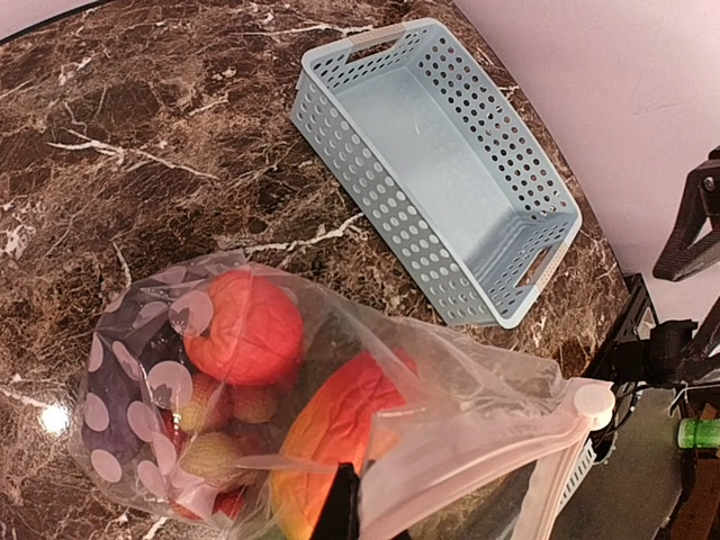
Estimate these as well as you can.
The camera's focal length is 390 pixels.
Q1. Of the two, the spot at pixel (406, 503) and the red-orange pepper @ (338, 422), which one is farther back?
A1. the red-orange pepper @ (338, 422)

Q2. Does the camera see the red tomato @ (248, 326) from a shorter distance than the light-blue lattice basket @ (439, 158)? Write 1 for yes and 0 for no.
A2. 1

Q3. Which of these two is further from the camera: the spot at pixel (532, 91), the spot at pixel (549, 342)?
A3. the spot at pixel (532, 91)

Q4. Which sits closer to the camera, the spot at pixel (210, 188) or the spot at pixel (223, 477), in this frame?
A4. the spot at pixel (223, 477)

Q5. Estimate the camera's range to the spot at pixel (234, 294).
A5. approximately 195 mm

